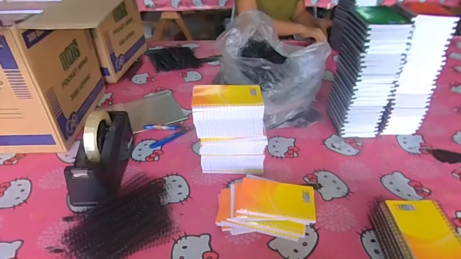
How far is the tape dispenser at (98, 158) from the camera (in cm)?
59.5
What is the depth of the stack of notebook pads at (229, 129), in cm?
60.9
